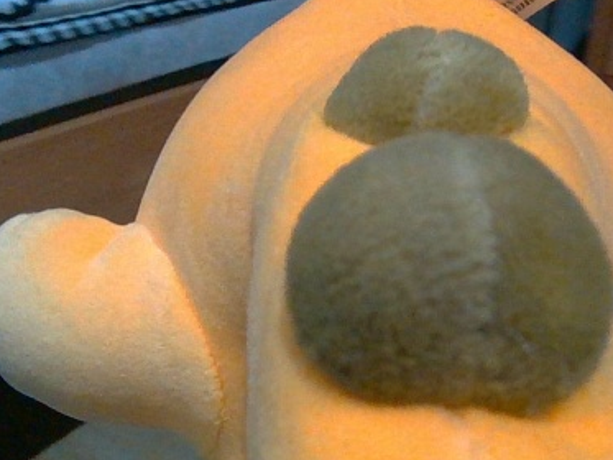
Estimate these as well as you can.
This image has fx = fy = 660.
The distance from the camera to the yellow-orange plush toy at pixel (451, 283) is 2.0 inches.
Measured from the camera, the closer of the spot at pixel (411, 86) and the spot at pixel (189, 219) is the spot at pixel (411, 86).
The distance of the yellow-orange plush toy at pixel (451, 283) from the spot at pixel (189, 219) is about 2.7 inches.
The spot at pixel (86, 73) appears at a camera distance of 27.2 inches.
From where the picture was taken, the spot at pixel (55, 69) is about 26.2 inches away.
